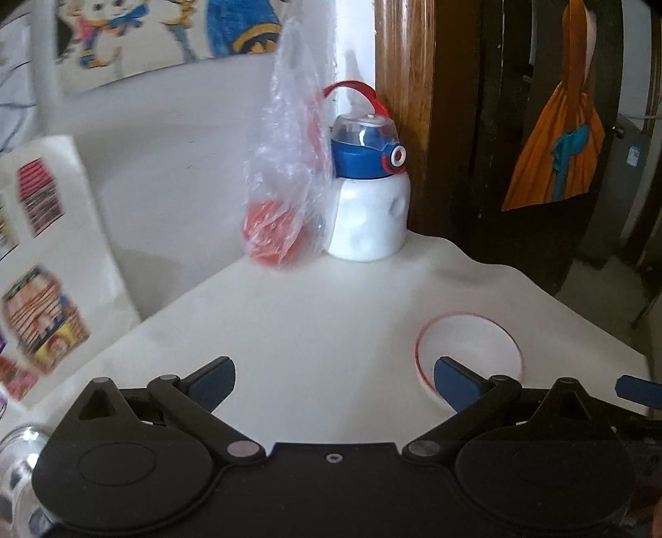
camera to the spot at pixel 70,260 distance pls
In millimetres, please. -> approx. 204 mm
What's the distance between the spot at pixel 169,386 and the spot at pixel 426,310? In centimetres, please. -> approx. 25.1 cm
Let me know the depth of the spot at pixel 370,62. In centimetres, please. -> approx. 31.7 cm
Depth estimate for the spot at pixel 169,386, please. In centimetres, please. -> approx. 8.5 cm
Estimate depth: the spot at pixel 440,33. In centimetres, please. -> approx. 25.9 cm
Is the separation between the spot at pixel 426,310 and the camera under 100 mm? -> nope
